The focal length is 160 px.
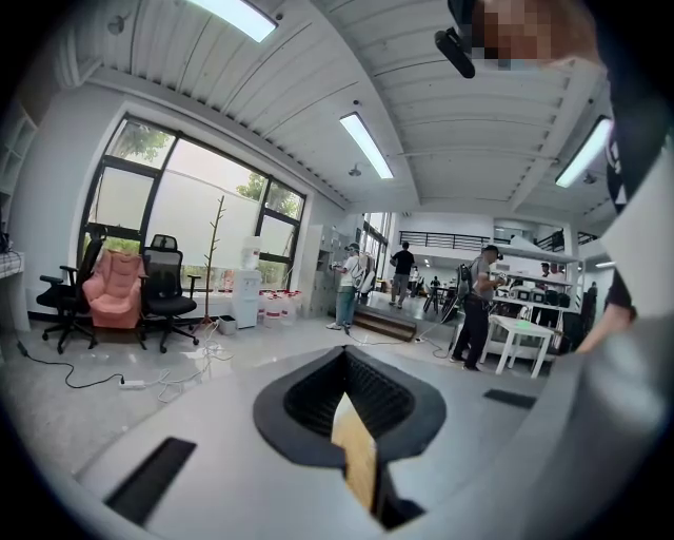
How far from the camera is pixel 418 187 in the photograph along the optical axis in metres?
2.719

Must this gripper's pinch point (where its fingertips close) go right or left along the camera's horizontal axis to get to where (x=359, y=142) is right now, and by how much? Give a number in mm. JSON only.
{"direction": "right", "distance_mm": 220}

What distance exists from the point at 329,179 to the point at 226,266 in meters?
2.629

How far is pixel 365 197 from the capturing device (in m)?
3.706

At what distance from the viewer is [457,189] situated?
95.33 inches

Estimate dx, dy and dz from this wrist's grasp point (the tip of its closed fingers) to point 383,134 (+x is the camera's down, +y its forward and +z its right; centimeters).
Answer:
(-180.3, 157.2, 56.7)

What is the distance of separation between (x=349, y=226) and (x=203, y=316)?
3916 mm

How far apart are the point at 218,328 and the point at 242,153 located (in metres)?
2.629

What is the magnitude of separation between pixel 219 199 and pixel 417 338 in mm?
4184

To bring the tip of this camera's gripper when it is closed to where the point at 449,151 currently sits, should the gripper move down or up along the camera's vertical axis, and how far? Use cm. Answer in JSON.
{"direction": "up", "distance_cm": 153.9}

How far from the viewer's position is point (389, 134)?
166.4cm

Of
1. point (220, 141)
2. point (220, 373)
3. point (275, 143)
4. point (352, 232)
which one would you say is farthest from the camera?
point (352, 232)

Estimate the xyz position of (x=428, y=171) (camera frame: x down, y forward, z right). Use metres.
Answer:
(-1.617, 2.225, 1.480)

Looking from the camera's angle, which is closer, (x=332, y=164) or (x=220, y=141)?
(x=220, y=141)

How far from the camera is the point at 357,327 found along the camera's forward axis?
9.822ft

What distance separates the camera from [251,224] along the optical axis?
8.329ft

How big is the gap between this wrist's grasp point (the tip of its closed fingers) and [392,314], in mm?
3363

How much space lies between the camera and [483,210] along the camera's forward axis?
2.449 meters

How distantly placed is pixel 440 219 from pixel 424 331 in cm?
311.3

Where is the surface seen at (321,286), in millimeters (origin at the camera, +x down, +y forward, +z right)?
(379, 3135, -366)

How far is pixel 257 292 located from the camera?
212.1 cm

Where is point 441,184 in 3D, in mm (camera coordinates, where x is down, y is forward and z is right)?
(-1549, 2445, 1887)

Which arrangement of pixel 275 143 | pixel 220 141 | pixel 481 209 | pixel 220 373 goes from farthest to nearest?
pixel 481 209 → pixel 275 143 → pixel 220 141 → pixel 220 373

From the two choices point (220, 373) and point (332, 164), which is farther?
point (332, 164)

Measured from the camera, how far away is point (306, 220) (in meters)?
3.242

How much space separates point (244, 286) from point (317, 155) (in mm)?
2403

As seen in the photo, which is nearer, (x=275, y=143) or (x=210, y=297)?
(x=210, y=297)
